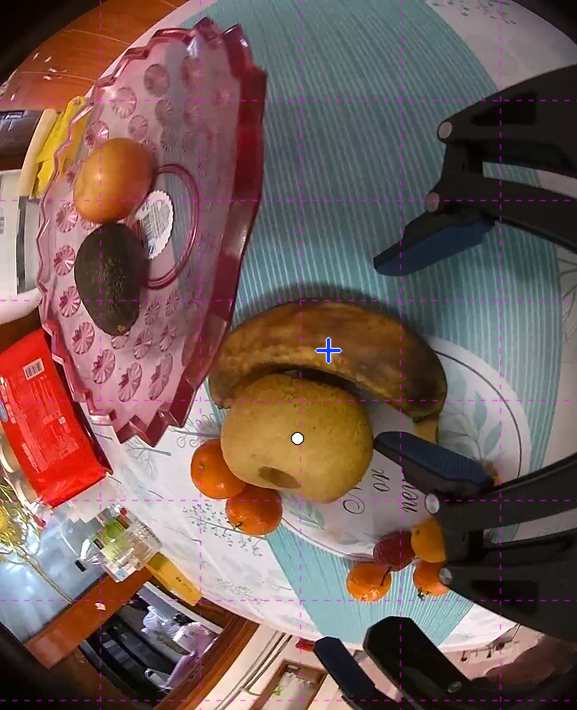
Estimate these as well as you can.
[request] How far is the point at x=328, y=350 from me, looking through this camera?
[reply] ~11.3 centimeters
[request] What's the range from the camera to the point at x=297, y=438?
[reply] ~10.1 centimeters
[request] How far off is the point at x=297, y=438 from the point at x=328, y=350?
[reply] ~3.8 centimeters
